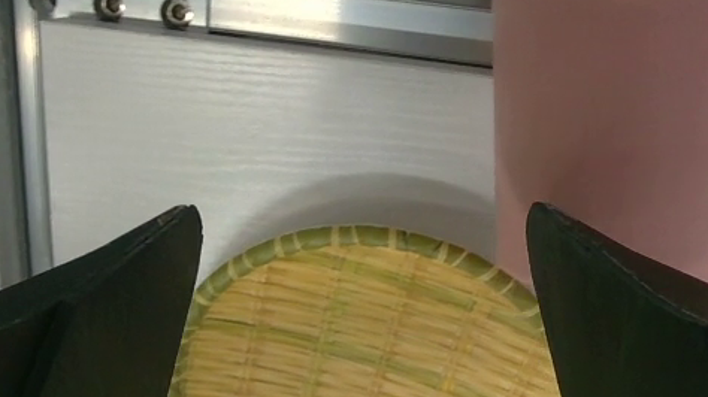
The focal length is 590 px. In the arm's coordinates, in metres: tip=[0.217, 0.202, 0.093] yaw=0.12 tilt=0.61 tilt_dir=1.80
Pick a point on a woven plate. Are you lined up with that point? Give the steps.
Woven plate: at (372, 369)
Going straight down, the gripper lands at: (378, 139)
Offset right in the picture: about -0.003 m
Offset up in the picture: about -0.098 m
Picture right, in the arm's axes = (cos(yaw), sin(yaw)) = (cos(0.12), sin(0.12)) = (0.993, 0.120)
Picture up, in the arm's axes = (-sin(yaw), cos(yaw)) = (-0.120, 0.993)
Move = offset right * picture right + offset up * picture up = -0.003 * (0.993, 0.120) + (-0.098) * (-0.120, 0.993) = (0.009, -0.098) m
Goal = tip + move = (0.217, 0.202) + (0.009, -0.098) = (0.226, 0.104) m
Distance to move = sqrt(0.009^2 + (-0.098)^2) = 0.098 m
Lined up (within 0.02 m)? 0.098 >= 0.02, so no
